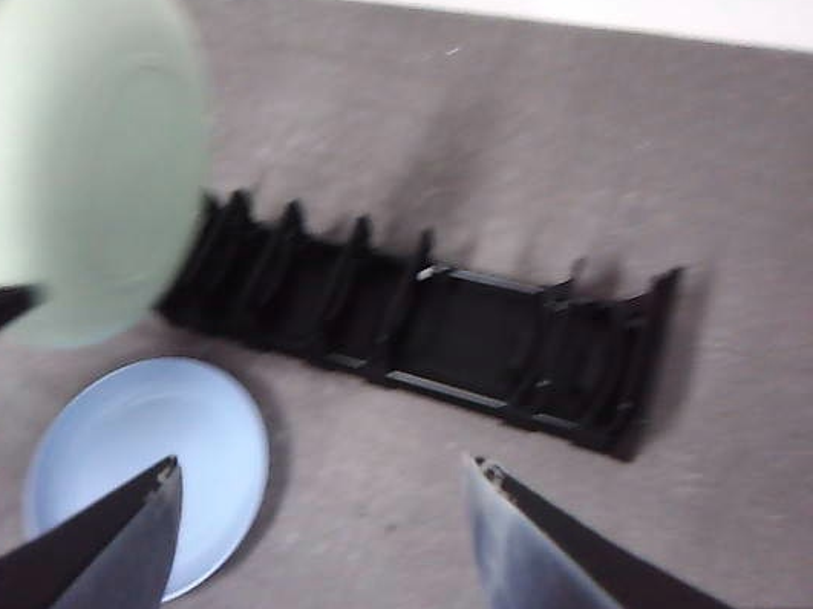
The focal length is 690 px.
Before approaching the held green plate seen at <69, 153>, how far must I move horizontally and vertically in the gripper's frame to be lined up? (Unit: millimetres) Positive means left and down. +133, -35
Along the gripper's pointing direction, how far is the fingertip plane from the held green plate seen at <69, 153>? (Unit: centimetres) 25.2
